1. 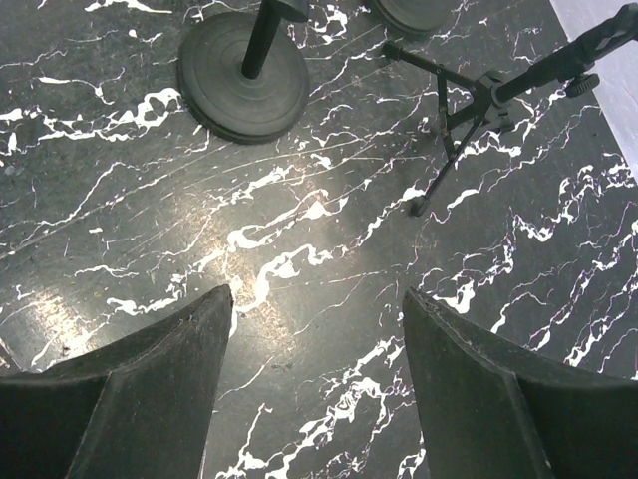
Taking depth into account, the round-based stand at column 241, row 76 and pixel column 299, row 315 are 8.3 inches apart.
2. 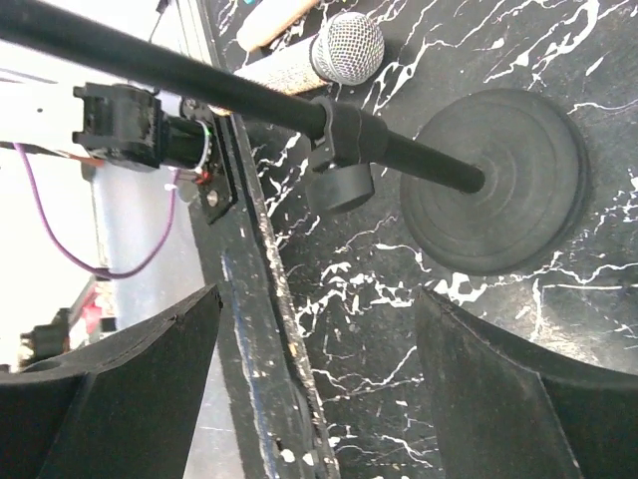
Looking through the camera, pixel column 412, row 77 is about 11.5 inches away.
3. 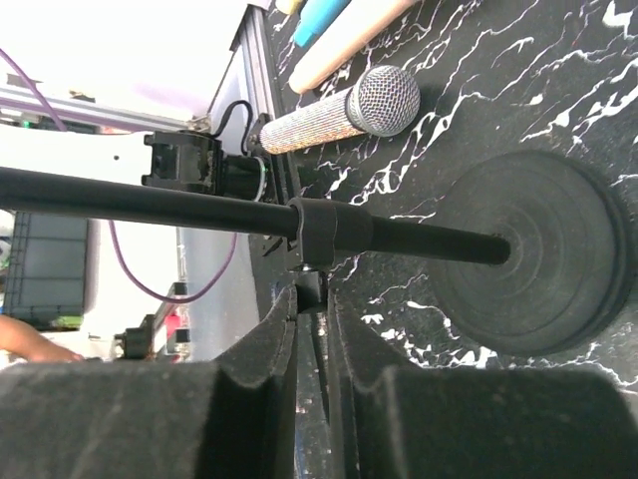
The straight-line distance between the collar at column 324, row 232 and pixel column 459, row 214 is 5.9 inches.
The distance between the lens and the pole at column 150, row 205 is 4.8 inches.
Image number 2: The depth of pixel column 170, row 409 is 3.9 inches.
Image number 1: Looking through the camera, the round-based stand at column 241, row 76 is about 12.9 inches away.
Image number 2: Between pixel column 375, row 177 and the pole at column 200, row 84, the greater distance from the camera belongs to pixel column 375, row 177.
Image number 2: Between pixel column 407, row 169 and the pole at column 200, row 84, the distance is 4.2 inches.
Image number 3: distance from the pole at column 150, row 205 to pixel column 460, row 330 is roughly 8.2 inches
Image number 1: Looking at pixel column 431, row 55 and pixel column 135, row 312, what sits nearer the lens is pixel column 135, row 312.
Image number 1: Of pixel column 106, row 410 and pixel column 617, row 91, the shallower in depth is pixel column 106, row 410.
